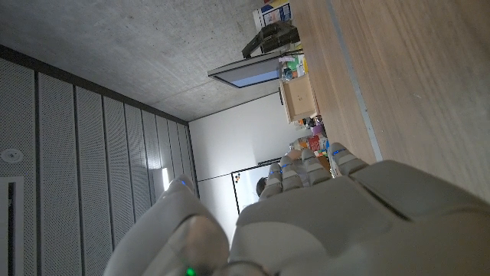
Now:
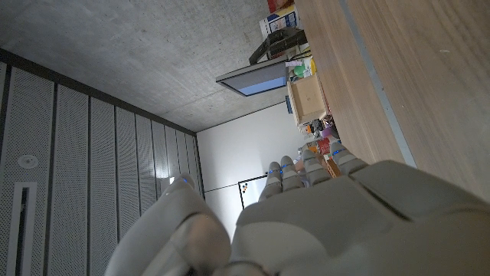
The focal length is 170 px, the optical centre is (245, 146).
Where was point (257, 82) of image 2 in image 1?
[250, 75]
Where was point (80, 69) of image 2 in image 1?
[62, 56]
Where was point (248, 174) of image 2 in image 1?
[241, 164]
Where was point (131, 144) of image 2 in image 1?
[121, 135]
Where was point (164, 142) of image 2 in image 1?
[156, 132]
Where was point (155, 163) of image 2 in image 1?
[147, 154]
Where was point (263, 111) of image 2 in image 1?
[256, 101]
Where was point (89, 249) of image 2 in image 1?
[83, 241]
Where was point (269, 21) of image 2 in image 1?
[262, 13]
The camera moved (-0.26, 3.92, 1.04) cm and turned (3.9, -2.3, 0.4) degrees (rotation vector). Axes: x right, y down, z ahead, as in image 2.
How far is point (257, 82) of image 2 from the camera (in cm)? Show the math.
Same point in image 1: (250, 75)
Lens distortion: small, but non-square pixels can throw off triangulation
Depth by eye ≈ 105.9 cm
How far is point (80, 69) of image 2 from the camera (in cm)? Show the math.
Same point in image 1: (62, 56)
Lens distortion: small, but non-square pixels can throw off triangulation
Depth by eye ≈ 120.5 cm
